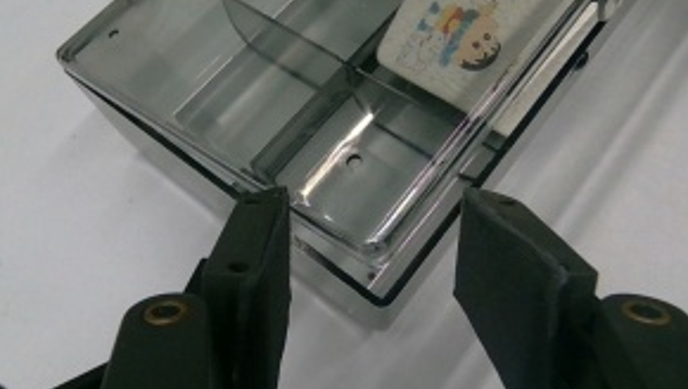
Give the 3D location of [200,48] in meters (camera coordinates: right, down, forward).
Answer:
(-0.056, -0.057, 0.205)

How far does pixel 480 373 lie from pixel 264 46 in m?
0.141

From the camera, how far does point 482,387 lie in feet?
0.484

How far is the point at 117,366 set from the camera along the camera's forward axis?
0.197ft

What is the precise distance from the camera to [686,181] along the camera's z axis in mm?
172

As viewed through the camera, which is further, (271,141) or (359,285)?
(271,141)

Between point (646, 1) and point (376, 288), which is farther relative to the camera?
point (646, 1)

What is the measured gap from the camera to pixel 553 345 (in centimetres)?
7.8

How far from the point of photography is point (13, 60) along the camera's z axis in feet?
0.724

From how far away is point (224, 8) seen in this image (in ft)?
0.658

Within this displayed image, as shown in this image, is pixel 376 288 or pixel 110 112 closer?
pixel 376 288

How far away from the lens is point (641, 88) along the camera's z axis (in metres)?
0.189

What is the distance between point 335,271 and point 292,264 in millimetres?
51

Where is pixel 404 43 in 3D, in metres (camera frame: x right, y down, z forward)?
(0.020, -0.050, 0.176)

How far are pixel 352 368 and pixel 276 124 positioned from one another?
3.66 inches

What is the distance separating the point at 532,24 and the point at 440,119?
42 mm

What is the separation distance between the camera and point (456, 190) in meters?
0.119

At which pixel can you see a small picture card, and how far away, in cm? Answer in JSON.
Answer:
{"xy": [466, 13], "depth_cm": 17.1}
